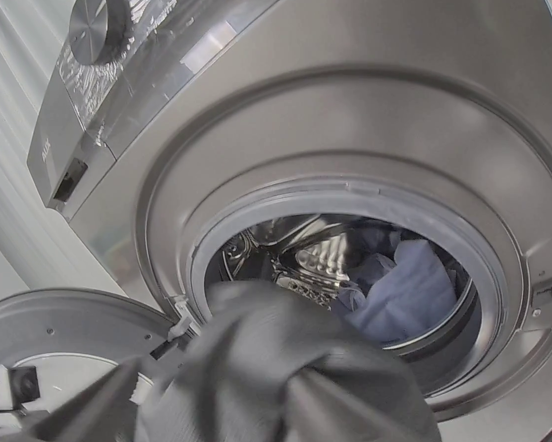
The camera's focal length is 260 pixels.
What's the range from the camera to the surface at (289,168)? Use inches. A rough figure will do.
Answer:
around 7 in
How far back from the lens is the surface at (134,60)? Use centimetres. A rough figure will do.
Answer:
around 14 cm
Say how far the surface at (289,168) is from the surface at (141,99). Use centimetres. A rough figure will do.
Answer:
around 12 cm
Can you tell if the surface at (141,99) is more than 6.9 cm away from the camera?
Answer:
yes
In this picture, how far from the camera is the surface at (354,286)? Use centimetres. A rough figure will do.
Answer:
around 45 cm
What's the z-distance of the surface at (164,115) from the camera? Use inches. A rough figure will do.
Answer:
around 6 in
